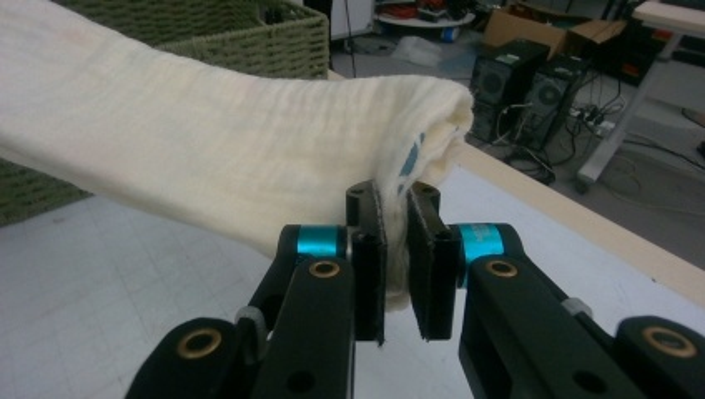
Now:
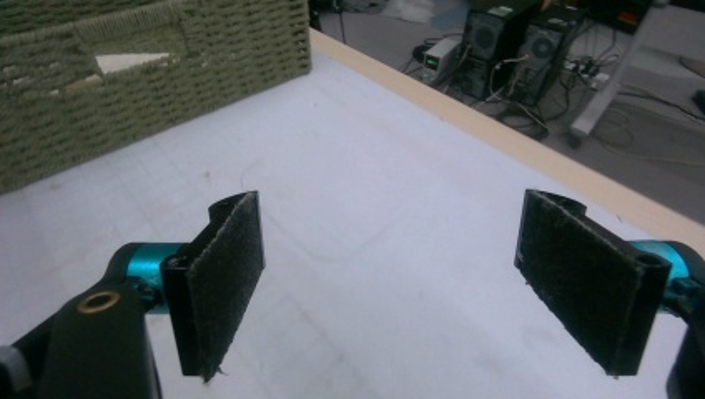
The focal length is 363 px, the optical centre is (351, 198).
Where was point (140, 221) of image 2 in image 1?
[144, 262]
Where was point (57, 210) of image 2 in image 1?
[58, 245]
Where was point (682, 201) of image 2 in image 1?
[695, 253]
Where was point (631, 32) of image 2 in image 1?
[635, 83]
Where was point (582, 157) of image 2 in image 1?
[591, 203]
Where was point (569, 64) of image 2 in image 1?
[574, 111]
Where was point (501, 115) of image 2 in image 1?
[508, 158]
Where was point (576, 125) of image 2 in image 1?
[583, 171]
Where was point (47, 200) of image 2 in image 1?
[49, 234]
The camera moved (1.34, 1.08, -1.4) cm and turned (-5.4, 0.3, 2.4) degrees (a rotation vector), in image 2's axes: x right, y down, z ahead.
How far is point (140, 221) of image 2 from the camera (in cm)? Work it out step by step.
Match in image 1: (144, 262)
Lens distortion: small
With the camera's turn undone = (144, 262) rotated by (5.4, -0.3, -2.4) degrees = (146, 236)
Shift in y = 236 - 221 = 15 px
Pixels from centre = 236 - 198 = 38 px
Depth = (focal length × move down - pixels from centre × move ahead) / shift = (363 × 1.08 - 38 × (-1.4)) / 15 = (392.04 - (-53.2)) / 15 = 445.24 / 15 = 29.7 cm
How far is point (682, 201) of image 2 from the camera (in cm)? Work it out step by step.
Match in image 1: (695, 253)
Lens distortion: small
With the camera's turn undone = (695, 253) rotated by (5.4, -0.3, -2.4) degrees = (690, 204)
Shift in x = 690 - 682 = 8 px, too small to triangulate
Depth by eye ≈ 125.9 cm
